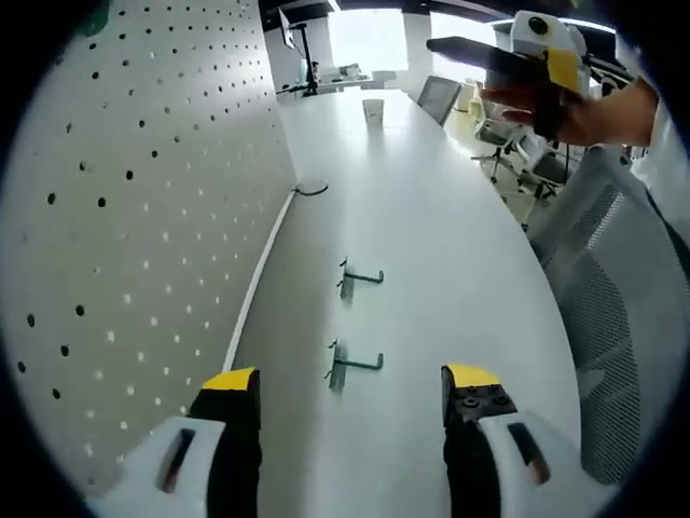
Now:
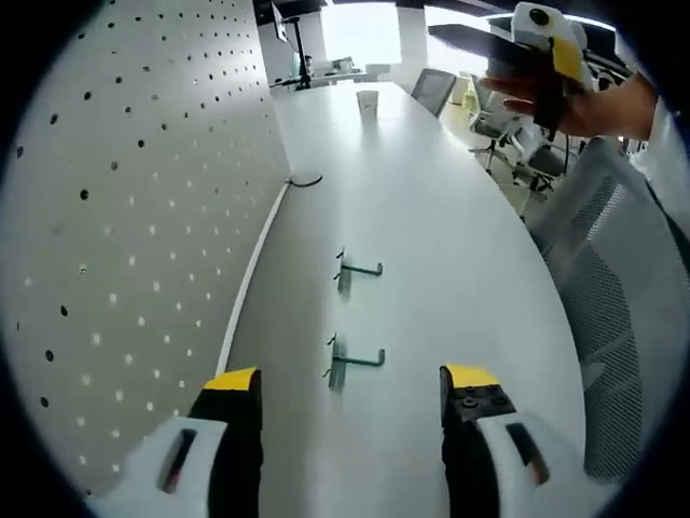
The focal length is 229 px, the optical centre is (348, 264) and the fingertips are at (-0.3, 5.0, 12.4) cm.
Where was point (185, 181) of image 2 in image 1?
[197, 190]
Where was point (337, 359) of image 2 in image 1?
[338, 362]
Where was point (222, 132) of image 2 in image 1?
[231, 142]
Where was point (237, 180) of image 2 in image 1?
[245, 188]
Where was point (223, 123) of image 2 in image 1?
[232, 133]
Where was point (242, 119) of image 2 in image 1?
[249, 128]
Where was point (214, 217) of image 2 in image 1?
[222, 224]
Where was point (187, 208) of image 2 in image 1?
[197, 216]
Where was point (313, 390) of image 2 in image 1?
[313, 391]
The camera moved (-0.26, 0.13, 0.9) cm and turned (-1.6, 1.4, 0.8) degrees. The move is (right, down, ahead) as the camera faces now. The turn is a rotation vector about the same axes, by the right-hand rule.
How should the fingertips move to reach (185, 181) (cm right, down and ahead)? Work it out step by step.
In image 1: (197, 190)
Lens distortion: too large to triangulate
Estimated depth ≈ 13.2 cm
Right of the camera ≈ -12.3 cm
Down from the camera ≈ -6.2 cm
From the fingertips = (right, down, depth) - fingertips = (-12.3, -6.2, 13.2) - (-0.3, 5.0, 12.4) = (-12.0, -11.2, 0.8) cm
Between the fingers? no
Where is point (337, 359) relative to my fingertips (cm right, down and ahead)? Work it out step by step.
In image 1: (338, 362)
Lens distortion: small
With the camera's turn undone = (338, 362) rotated by (1.6, -1.4, -0.8) degrees = (334, 355)
Parallax in y = 355 - 359 = -4 px, too small to triangulate
Estimated depth ≈ 16.6 cm
Right of the camera ≈ -0.8 cm
Down from the camera ≈ 7.4 cm
From the fingertips = (right, down, depth) - fingertips = (-0.8, 7.4, 16.6) - (-0.3, 5.0, 12.4) = (-0.5, 2.4, 4.2) cm
Between the fingers? no
